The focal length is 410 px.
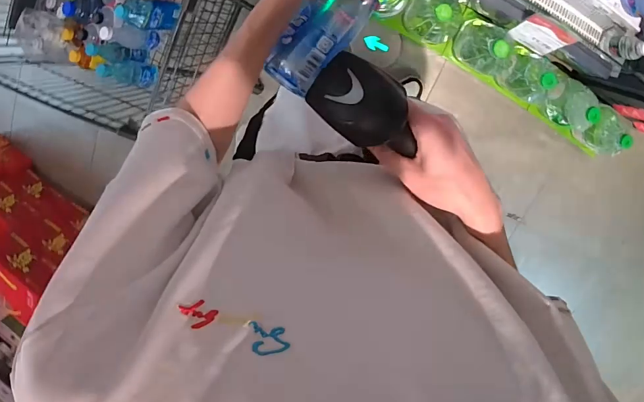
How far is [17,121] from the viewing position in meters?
1.633

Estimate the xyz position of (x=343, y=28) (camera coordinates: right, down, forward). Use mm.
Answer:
(24, -176, 390)

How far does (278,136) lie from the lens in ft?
1.689

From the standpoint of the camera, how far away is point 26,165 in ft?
5.167

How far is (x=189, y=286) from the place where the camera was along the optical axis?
241 mm

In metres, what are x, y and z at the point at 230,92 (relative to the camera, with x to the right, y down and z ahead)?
(-0.087, -0.101, 0.364)

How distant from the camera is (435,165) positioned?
356 millimetres

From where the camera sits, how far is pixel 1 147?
61.78 inches

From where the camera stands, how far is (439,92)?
136.9 cm

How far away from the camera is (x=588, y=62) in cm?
100.4

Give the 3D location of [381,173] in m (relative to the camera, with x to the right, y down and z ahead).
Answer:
(0.062, -0.028, 0.415)

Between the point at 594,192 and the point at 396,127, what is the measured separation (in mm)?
1484

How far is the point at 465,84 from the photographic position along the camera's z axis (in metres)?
1.357
